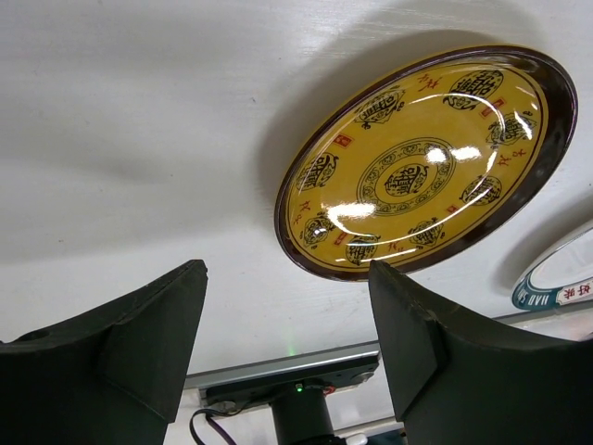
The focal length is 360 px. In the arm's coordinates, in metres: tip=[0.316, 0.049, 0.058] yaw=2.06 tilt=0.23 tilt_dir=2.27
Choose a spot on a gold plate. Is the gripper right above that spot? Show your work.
Gold plate: pixel (435, 155)
Going straight down, the gripper lands at: (271, 215)
Gap right in the image ≈ 0.086 m
Gap up in the image ≈ 0.012 m
Image right, in the arm's axes = (cos(yaw), sin(yaw)) = (cos(2.06), sin(2.06)) = (-0.470, 0.883)
Image up, in the arm's axes = (-sin(yaw), cos(yaw)) = (-0.883, -0.470)
Move = gap right · image right + gap up · image up = 0.086 · (-0.470, 0.883) + 0.012 · (-0.883, -0.470) = (-0.051, 0.070) m
New position = tip + move = (0.316, 0.049) + (-0.051, 0.070) = (0.265, 0.119) m
Distance to move = √((-0.051)² + 0.070²) = 0.087 m
Lined up (within 0.02 m)? 0.087 ≥ 0.02, so no
